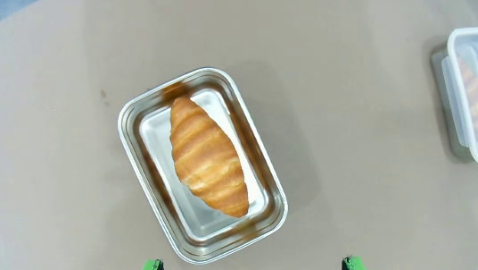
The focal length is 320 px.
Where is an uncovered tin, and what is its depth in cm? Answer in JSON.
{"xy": [257, 211], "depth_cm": 38.3}
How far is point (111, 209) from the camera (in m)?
0.365
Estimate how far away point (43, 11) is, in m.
0.333
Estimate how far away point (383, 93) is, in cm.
38.7
